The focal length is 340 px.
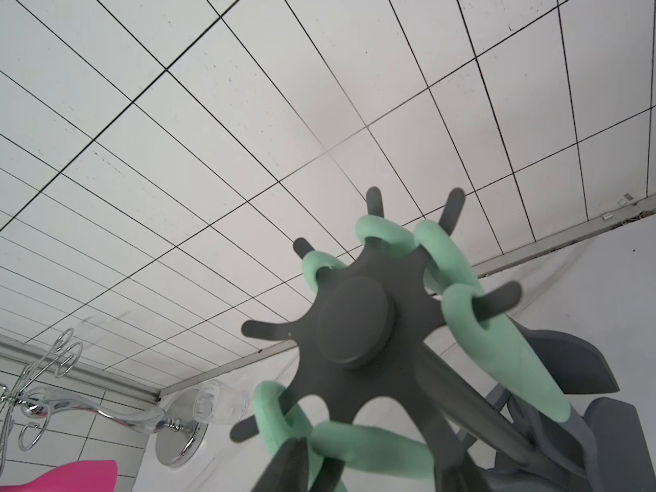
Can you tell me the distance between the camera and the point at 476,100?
0.366 m

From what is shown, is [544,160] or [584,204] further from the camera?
[584,204]

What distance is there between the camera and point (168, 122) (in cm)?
41.3

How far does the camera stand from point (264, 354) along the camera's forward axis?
770 mm

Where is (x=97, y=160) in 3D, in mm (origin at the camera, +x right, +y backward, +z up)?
(-274, -456, 95)

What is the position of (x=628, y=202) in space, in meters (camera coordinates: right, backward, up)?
(0.434, -0.447, 0.060)

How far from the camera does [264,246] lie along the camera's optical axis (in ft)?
1.818

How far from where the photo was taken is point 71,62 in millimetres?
374

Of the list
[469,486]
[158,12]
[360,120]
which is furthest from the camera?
[360,120]

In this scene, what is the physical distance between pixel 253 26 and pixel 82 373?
2.878ft

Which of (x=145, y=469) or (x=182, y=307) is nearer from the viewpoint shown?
(x=182, y=307)

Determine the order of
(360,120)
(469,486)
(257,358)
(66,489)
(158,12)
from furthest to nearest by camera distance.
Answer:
(257,358) → (66,489) → (360,120) → (158,12) → (469,486)

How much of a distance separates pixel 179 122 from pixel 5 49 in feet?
0.491

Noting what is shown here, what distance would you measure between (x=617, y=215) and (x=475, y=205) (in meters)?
0.207

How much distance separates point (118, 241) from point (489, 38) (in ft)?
1.828

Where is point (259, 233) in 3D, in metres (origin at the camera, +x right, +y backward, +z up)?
(-0.099, -0.535, 0.016)

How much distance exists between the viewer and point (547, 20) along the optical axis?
0.307 m

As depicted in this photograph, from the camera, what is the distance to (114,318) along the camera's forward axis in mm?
725

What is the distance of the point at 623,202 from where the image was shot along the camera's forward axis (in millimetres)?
447

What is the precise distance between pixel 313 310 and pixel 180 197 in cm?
42.1

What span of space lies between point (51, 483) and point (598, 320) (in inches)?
33.34

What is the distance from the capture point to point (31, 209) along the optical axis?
0.523m

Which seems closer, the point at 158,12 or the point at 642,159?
the point at 158,12
